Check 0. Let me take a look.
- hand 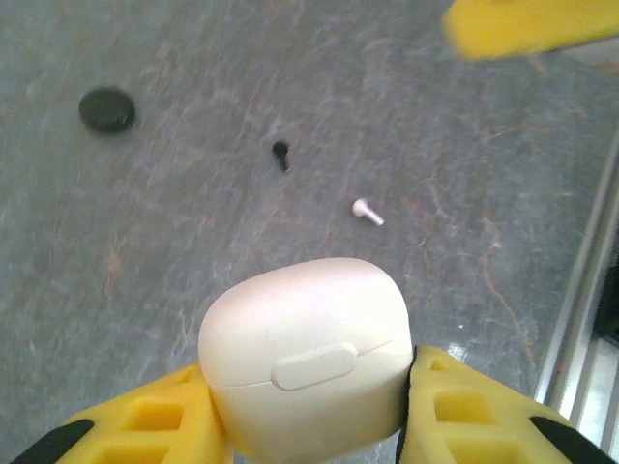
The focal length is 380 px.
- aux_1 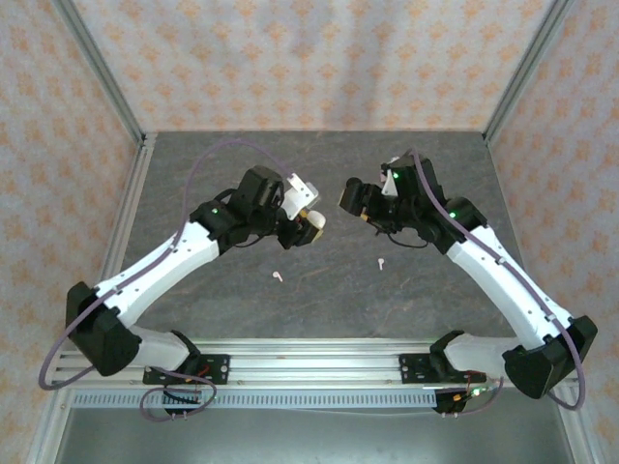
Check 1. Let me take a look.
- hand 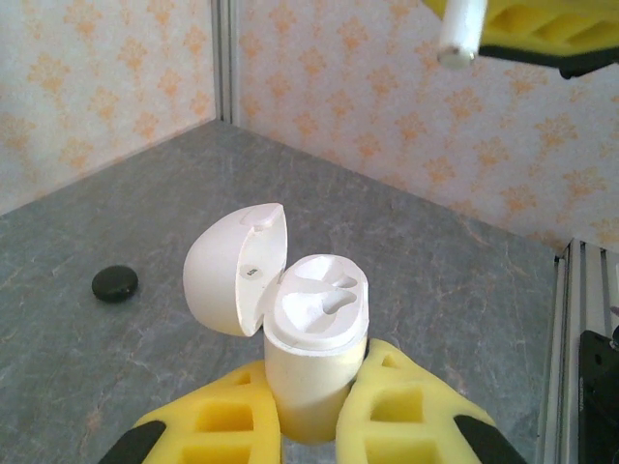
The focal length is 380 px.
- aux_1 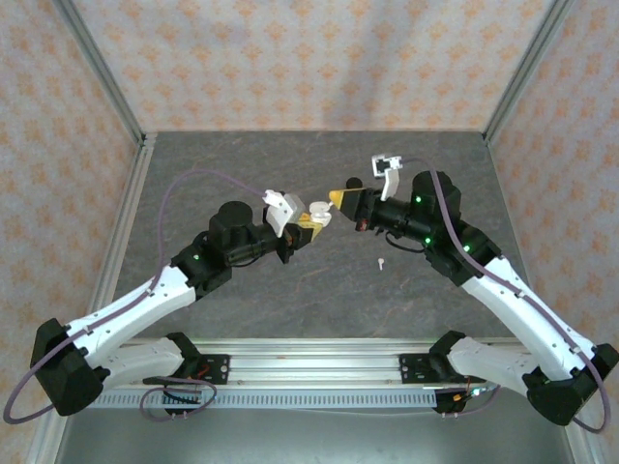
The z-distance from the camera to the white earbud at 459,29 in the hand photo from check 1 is 2.4 inches.
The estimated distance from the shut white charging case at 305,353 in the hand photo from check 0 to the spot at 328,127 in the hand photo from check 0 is 14.4 inches.
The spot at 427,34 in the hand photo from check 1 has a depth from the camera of 23.3 inches.
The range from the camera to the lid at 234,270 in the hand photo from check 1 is 2.7 inches.
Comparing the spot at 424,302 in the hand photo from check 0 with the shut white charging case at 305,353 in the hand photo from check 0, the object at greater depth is the spot at 424,302 in the hand photo from check 0.
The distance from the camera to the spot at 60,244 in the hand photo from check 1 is 19.6 inches.
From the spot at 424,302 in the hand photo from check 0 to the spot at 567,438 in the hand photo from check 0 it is 11.8 inches.
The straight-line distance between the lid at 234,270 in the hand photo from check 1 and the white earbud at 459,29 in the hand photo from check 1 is 2.2 inches.
